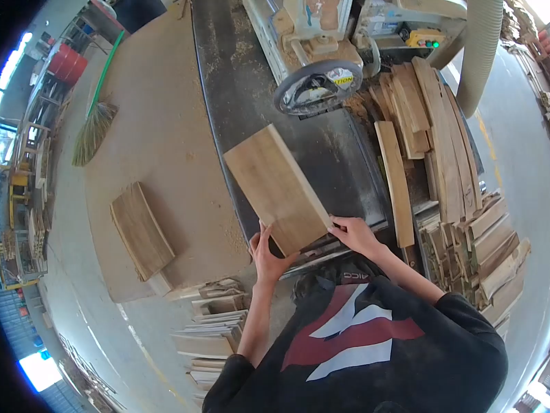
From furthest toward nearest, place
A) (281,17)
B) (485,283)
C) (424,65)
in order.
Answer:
(485,283)
(424,65)
(281,17)

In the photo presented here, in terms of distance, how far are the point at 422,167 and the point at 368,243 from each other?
1.063ft

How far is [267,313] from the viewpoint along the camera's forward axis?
1.611 ft

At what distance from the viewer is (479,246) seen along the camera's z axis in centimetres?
58.0

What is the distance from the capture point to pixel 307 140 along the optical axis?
1.913 ft

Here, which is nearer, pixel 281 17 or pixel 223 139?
pixel 281 17

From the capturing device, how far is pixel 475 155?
1.646 ft

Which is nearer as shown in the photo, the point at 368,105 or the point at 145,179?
the point at 368,105

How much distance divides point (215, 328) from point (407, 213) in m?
1.129

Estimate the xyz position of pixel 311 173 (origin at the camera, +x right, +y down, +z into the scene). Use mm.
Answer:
(102, -92, 582)

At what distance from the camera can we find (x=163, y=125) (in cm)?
67.6

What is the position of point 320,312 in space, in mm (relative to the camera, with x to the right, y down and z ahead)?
(86, 214, 382)

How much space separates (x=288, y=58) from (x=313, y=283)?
56.8cm

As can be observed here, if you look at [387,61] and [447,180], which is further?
[387,61]

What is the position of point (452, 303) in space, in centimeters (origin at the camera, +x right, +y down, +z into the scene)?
(32.7, 19.0, 26.1)

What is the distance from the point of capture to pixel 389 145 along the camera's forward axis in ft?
1.579

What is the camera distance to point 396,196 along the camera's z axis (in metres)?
0.482

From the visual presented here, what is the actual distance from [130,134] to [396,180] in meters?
0.972

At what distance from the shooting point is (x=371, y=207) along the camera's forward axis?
56.2 centimetres

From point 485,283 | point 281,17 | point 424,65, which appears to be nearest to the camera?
point 281,17

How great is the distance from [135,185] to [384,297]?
82.8cm

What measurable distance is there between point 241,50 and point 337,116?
43.5cm

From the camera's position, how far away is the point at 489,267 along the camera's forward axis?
54.8cm
